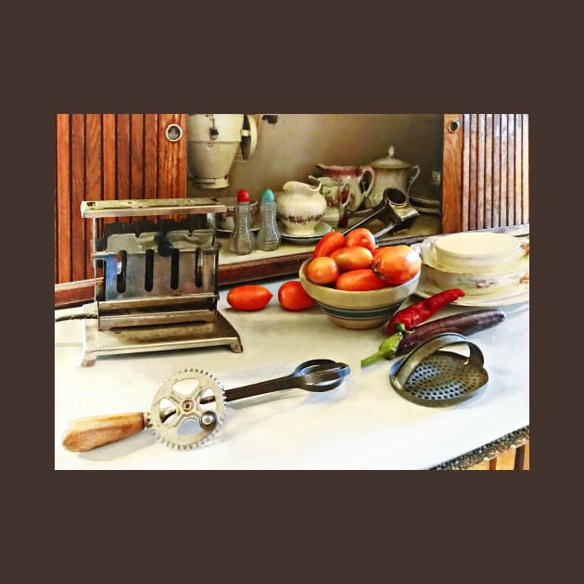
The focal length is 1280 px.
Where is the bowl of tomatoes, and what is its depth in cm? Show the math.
Pixel: (359, 278)
Opposite edges: (298, 275), (417, 280)
Apparent span = √((417 - 298)² + (280 - 275)²) = 119 px
True span ≈ 13.8 cm
Depth = focal length × true span / apparent span = 1280 × 13.8 / 119 = 148.4 cm
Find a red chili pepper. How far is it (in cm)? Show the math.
Pixel: (423, 310)
Opposite edges: (387, 328), (462, 290)
Apparent span = √((462 - 387)² + (328 - 290)²) = 84 px
True span ≈ 10.0 cm
Depth = focal length × true span / apparent span = 1280 × 10.0 / 84 = 152.4 cm
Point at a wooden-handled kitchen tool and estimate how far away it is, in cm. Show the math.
Pixel: (196, 406)
Opposite edges: (62, 442), (349, 367)
Apparent span = √((349 - 62)² + (442 - 367)²) = 297 px
True span ≈ 30.0 cm
Depth = focal length × true span / apparent span = 1280 × 30.0 / 297 = 129.3 cm
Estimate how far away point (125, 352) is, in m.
1.44
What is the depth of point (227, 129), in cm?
170.4
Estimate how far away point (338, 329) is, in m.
1.54
